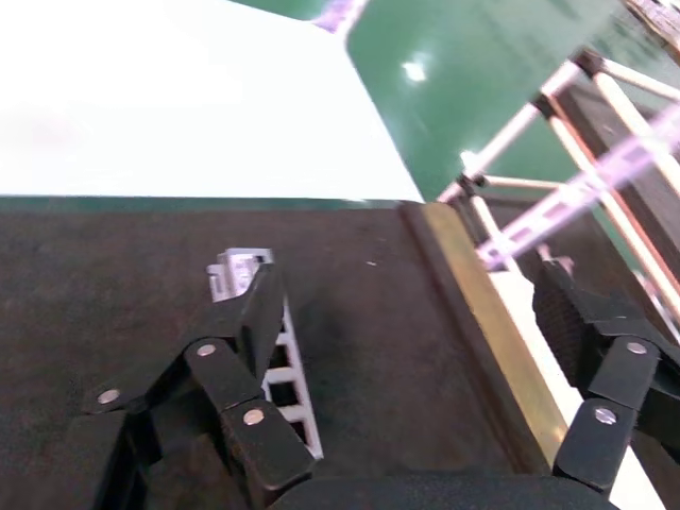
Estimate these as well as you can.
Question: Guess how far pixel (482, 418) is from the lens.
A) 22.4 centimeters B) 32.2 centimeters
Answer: B

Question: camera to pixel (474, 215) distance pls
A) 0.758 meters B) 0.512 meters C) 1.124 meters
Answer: C

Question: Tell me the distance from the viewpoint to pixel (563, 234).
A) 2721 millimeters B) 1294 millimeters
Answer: B

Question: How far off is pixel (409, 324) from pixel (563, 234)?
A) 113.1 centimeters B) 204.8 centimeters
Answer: A

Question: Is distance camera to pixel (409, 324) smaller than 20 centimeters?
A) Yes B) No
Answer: B

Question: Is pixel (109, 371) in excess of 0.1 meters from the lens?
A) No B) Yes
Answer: B

